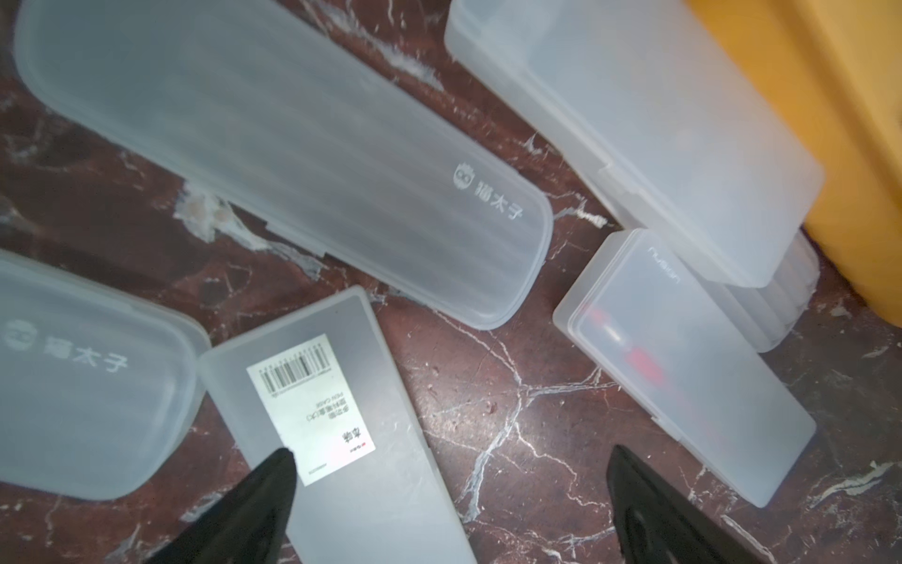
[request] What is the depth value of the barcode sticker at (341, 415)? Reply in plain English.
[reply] I'd say 14.4 centimeters.
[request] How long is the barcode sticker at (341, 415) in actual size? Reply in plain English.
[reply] around 5.8 centimeters
